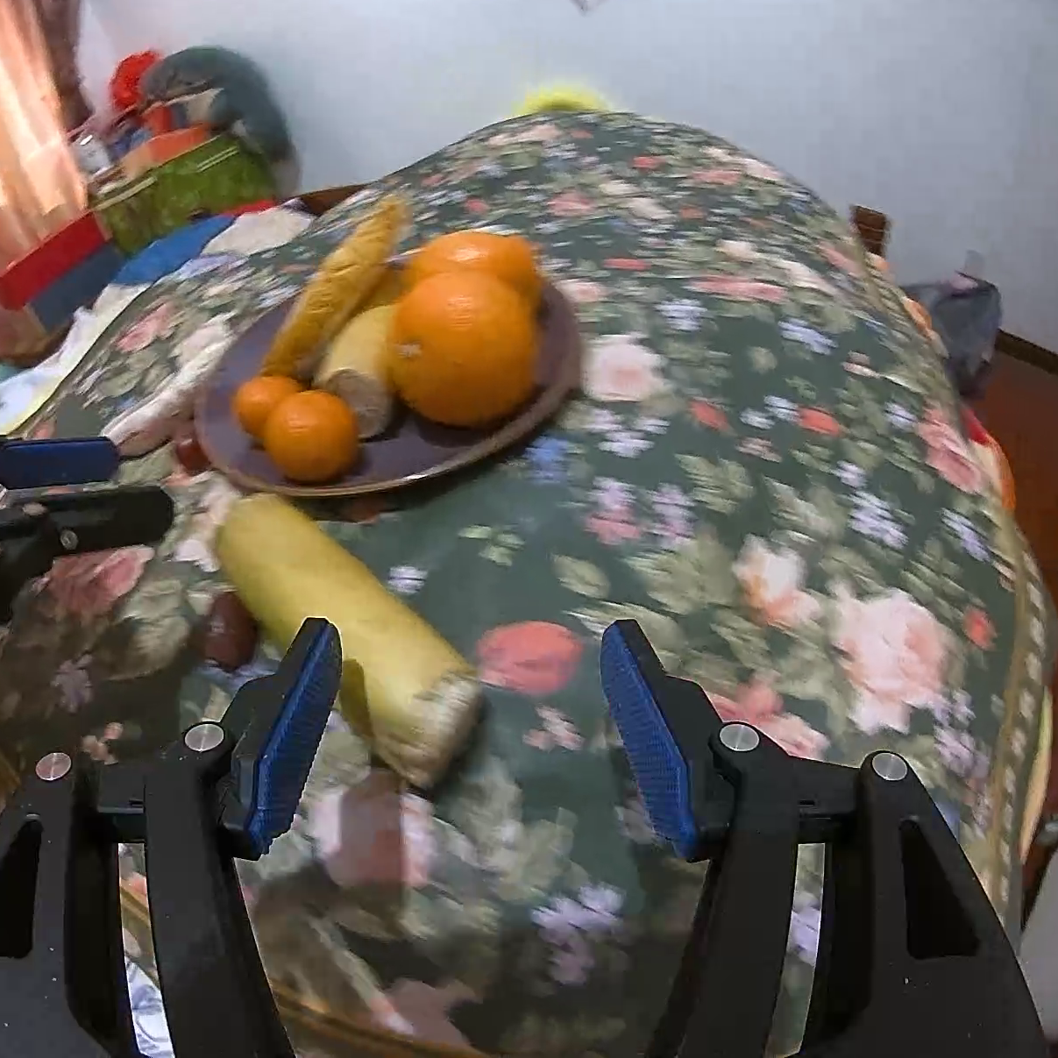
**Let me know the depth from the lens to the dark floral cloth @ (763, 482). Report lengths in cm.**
approximately 19.4 cm

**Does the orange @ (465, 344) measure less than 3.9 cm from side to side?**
no

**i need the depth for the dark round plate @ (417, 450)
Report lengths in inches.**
approximately 8.7 in

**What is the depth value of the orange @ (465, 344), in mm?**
approximately 188 mm

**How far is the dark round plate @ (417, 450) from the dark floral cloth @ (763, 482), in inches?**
approximately 5.6 in

